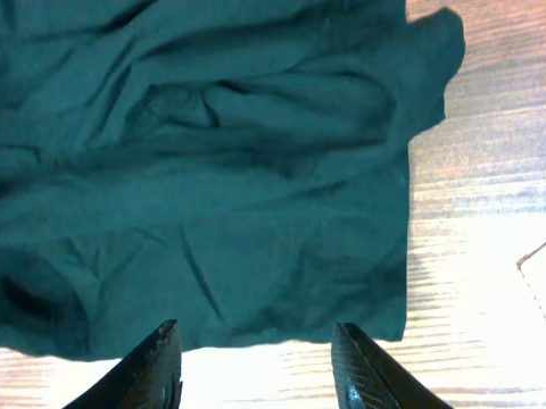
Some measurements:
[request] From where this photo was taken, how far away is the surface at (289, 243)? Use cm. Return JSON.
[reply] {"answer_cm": 29.4}
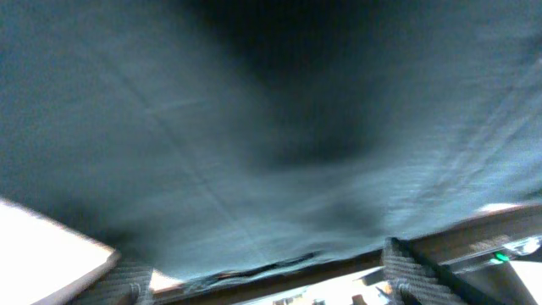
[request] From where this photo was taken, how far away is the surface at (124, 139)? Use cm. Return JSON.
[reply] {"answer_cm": 4.9}
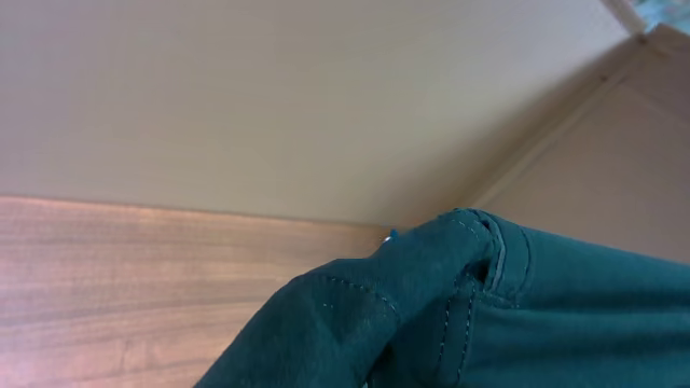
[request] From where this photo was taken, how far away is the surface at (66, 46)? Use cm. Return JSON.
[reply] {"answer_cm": 45.0}
